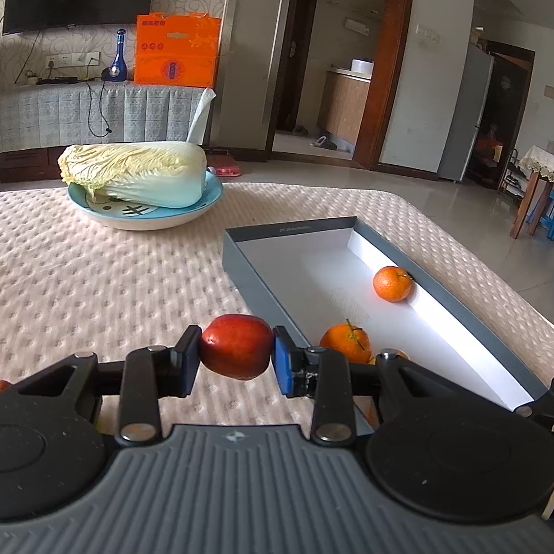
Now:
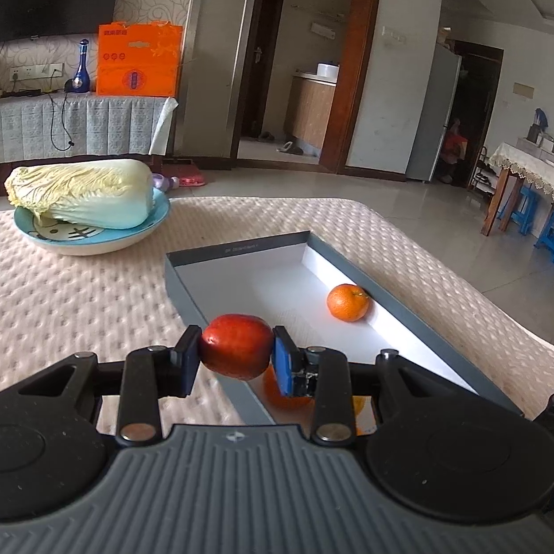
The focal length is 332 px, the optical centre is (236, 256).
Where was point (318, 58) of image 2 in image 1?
[352, 54]
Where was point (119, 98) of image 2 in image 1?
[157, 87]
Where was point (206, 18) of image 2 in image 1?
[243, 11]
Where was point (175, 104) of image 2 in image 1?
[212, 95]
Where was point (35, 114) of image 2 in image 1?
[72, 101]
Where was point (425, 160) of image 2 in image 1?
[457, 160]
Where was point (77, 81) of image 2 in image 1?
[114, 69]
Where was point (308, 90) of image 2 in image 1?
[343, 85]
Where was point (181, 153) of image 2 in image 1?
[217, 144]
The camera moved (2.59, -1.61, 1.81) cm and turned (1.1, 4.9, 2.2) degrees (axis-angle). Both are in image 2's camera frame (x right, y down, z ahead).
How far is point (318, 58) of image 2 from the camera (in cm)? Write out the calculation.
Match in image 1: (352, 54)
Lens distortion: too large to triangulate
Estimated depth ≈ 318.3 cm
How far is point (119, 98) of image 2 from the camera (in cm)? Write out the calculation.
Match in image 1: (157, 87)
Lens distortion: too large to triangulate
Estimated depth ≈ 141.9 cm
